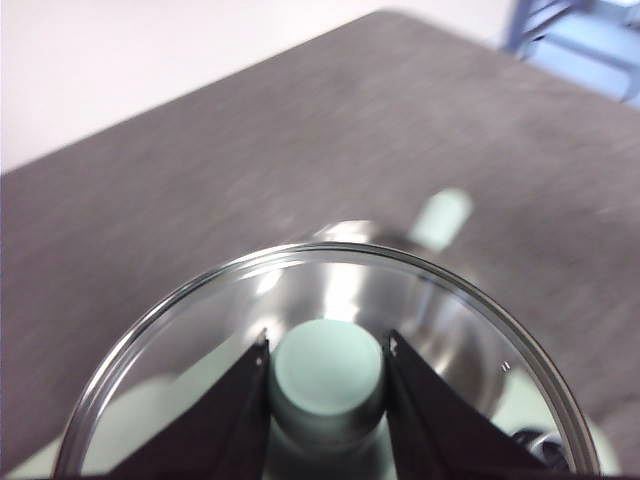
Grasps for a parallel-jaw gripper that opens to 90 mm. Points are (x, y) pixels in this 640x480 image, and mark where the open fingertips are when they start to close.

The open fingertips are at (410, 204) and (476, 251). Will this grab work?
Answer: Yes

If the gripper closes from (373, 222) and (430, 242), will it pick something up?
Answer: No

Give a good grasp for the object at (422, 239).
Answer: [[401, 233], [458, 257]]

